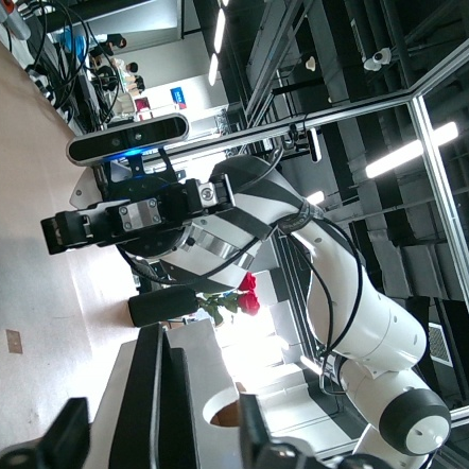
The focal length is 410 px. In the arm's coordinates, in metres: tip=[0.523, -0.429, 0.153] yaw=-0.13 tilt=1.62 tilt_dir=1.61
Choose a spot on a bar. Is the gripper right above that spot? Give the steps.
Bar: pixel (151, 457)
Going straight down, the gripper lands at: (141, 421)
Gap right in the image ≈ 0.008 m
Gap up in the image ≈ -0.017 m
Image right, in the arm's axes = (cos(yaw), sin(yaw)) = (cos(-0.13), sin(-0.13)) = (0.992, -0.130)
Image up, in the arm's axes = (-sin(yaw), cos(yaw)) = (0.130, 0.992)
Move = gap right · image right + gap up · image up = 0.008 · (0.992, -0.130) + (-0.017) · (0.130, 0.992) = (0.006, -0.018) m
Goal = tip + move = (0.523, -0.429) + (0.006, -0.018) = (0.529, -0.447) m
Length of the move = √(0.006² + (-0.018)²) = 0.019 m
Lined up (within 0.02 m)? 0.019 < 0.02, so yes
